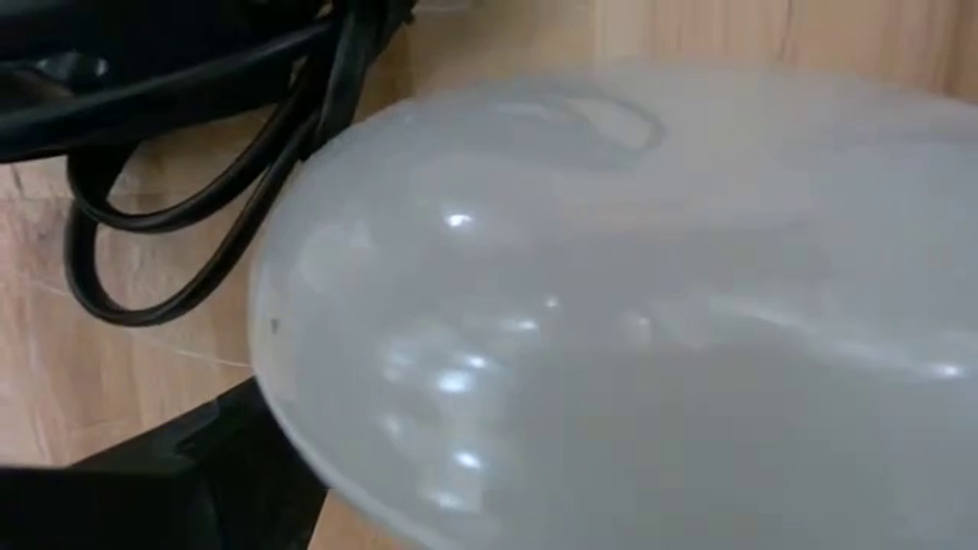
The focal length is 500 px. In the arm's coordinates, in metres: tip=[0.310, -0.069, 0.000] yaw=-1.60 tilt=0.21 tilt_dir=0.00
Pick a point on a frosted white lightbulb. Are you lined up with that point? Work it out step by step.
Frosted white lightbulb: pixel (616, 283)
Where the gripper would land: (536, 356)
Gap right in the picture ≈ 0.007 m
Gap up in the picture ≈ 0.023 m
Picture right, in the arm's axes = (cos(yaw), sin(yaw)) = (cos(-1.60), sin(-1.60)) = (-0.029, -1.000)
Picture up, in the arm's axes = (-sin(yaw), cos(yaw)) = (1.000, -0.029)
Move = gap right × picture right + gap up × picture up = 0.007 × (-0.029, -1.000) + 0.023 × (1.000, -0.029) = (0.023, -0.008) m
Goal = tip + move = (0.310, -0.069) + (0.023, -0.008) = (0.333, -0.077) m
Distance to move = √(0.023² + (-0.008)²) = 0.024 m
Lined up (within 0.02 m)? 0.024 ≥ 0.02, so no
